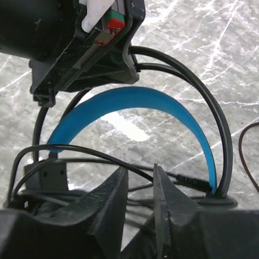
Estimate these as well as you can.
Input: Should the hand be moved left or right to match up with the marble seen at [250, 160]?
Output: Right
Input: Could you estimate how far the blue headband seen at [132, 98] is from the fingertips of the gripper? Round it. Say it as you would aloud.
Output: Eight centimetres
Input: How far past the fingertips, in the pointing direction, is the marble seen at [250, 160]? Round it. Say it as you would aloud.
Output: Thirteen centimetres
